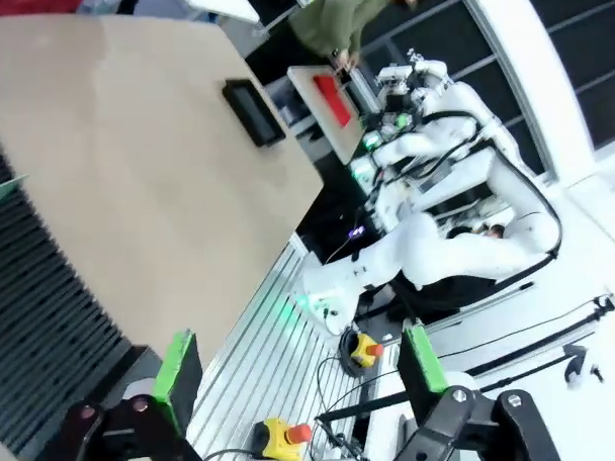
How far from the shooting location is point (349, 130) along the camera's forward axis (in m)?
2.28

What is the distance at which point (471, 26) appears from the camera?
3.80 meters

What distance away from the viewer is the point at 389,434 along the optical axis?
3.196 ft

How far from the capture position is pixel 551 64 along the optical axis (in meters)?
3.47

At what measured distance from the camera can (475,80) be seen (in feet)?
13.49

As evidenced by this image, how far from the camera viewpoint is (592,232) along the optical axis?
10.168 ft

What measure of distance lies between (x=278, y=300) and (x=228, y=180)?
36.2cm

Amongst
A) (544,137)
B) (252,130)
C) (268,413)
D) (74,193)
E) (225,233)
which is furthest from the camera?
(544,137)

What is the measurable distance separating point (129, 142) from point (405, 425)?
3.721 feet

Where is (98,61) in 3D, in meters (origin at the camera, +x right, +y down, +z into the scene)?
(-0.336, -0.275, 0.481)

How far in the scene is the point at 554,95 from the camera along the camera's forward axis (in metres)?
3.62

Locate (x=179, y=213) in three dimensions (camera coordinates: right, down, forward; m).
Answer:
(-0.190, -0.025, 0.522)

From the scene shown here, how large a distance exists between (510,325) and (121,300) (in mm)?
3495

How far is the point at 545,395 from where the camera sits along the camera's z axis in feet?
7.00

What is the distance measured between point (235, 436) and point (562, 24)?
17.380 ft

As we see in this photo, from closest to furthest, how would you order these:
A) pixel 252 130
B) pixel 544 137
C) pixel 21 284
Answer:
pixel 21 284, pixel 252 130, pixel 544 137

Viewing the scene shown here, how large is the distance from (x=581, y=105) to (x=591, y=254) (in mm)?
2219

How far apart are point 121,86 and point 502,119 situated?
15.947 feet

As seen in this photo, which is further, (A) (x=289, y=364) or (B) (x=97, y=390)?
(A) (x=289, y=364)

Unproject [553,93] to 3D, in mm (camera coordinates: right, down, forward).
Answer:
(3065, -1712, 3610)

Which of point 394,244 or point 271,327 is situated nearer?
point 271,327

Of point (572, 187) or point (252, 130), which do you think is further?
point (572, 187)

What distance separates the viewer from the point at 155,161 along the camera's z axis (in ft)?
1.71
